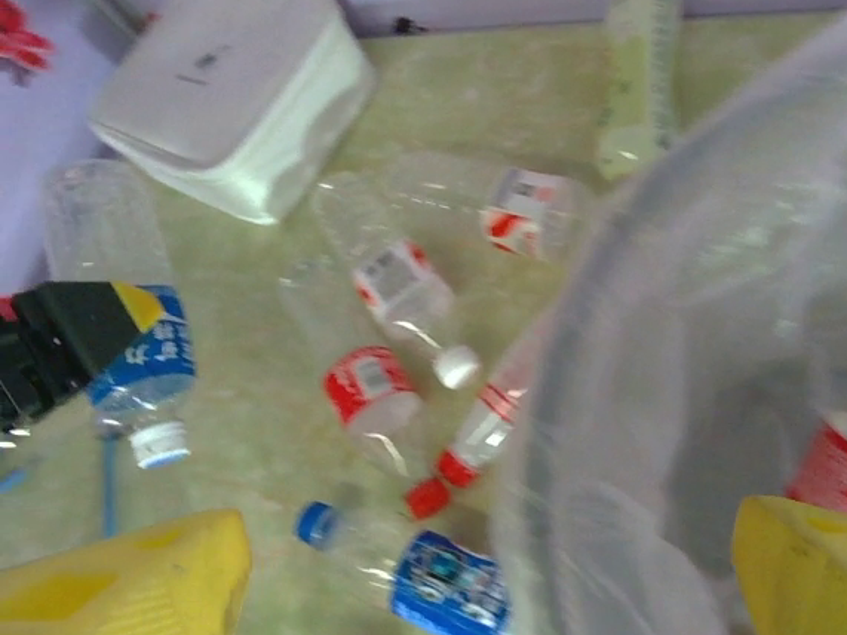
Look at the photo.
Operator: State whether the red-and-white label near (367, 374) appears to the right or left of the fingertips in the image.
Robot: left
Operator: is the red cap near (430, 496) too far away for the fingertips if they can only reach 20 centimetres?
Robot: yes
Operator: Should the white-capped bottle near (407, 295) go left or right, in this view, to end up in line with the gripper?
Robot: right
Operator: Toward the red cap near (430, 496), does the red-and-white label need to move up or down in the image?
Robot: down
Operator: The red cap near (430, 496) is the goal: which vertical direction on screen gets the white-capped bottle there?
Robot: down
